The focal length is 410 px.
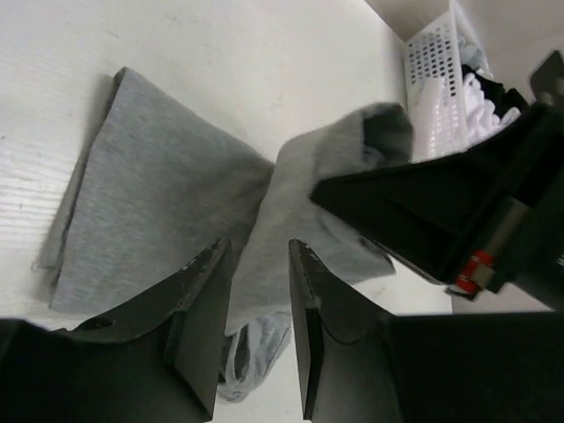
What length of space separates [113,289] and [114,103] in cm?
12.8

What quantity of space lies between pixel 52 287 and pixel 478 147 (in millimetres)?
251

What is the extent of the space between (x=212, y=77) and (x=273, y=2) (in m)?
0.155

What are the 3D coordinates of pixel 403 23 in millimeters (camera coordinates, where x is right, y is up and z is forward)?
(223, 345, 742)

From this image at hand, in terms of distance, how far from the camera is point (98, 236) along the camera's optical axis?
26.7 centimetres

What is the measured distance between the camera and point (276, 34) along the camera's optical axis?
17.87 inches

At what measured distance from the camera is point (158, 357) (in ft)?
0.199

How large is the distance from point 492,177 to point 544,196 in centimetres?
2.4

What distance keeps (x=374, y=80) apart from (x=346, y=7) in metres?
0.117

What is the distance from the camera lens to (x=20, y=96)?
9.49 inches

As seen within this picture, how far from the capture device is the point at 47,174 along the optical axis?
0.815ft

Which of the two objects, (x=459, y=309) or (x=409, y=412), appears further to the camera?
(x=459, y=309)

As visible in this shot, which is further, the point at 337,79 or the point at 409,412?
the point at 337,79

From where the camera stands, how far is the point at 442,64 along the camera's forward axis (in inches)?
26.68

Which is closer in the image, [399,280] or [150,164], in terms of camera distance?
[150,164]

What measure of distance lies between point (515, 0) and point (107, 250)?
777 millimetres

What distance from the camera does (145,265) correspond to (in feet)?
0.956

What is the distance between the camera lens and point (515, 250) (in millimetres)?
181

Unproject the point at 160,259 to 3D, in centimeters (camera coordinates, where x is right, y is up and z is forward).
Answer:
(-9.1, -3.6, 30.3)

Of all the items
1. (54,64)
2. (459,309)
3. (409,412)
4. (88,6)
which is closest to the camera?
(409,412)

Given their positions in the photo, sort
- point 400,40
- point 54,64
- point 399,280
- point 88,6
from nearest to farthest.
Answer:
point 54,64, point 88,6, point 399,280, point 400,40

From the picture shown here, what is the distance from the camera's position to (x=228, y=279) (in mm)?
140

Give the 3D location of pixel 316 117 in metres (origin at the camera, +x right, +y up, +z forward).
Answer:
(0.043, 0.115, 0.498)
